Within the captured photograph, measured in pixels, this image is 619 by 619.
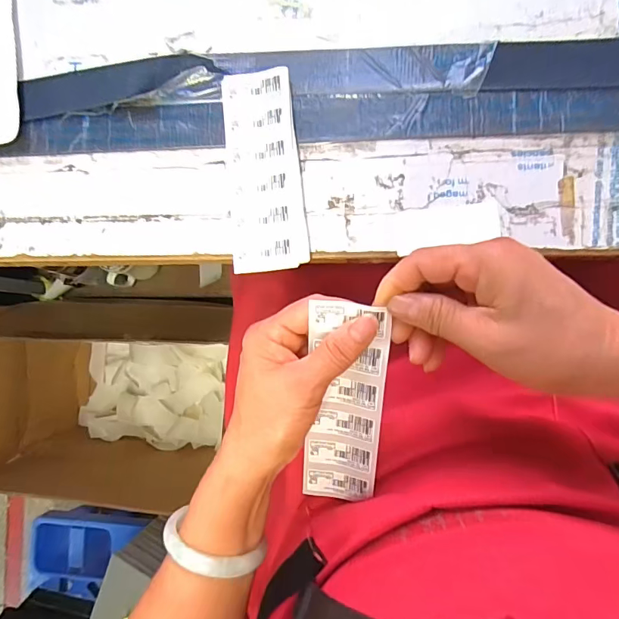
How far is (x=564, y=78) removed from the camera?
315 mm

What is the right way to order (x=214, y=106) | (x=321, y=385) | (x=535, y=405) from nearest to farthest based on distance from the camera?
1. (x=321, y=385)
2. (x=535, y=405)
3. (x=214, y=106)

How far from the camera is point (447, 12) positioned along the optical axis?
33.1 cm

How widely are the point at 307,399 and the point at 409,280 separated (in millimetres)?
90

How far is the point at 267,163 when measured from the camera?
330mm

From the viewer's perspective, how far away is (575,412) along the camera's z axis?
304 mm

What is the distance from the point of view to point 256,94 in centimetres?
33.3

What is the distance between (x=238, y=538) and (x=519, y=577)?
161 mm

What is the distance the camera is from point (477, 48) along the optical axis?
326 millimetres

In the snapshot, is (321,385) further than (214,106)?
No

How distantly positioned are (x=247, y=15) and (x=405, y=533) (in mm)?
408

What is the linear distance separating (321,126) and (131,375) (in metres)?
0.950

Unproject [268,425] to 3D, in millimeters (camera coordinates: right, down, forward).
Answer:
(-24, 68, 248)

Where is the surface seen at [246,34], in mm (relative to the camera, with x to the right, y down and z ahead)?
(-52, -227, 350)

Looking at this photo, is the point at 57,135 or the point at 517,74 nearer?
the point at 517,74

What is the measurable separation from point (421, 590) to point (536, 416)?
14.6 centimetres

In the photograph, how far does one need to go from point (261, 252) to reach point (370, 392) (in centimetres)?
13.6

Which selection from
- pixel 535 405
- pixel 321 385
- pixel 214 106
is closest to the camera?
pixel 321 385

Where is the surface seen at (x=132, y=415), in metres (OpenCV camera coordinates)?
(-0.439, 0.262, 1.054)

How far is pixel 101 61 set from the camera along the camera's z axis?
369mm

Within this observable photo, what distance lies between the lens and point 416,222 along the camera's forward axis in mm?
325

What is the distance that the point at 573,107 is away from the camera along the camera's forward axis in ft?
1.030

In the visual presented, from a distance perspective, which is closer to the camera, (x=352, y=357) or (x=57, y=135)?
(x=352, y=357)
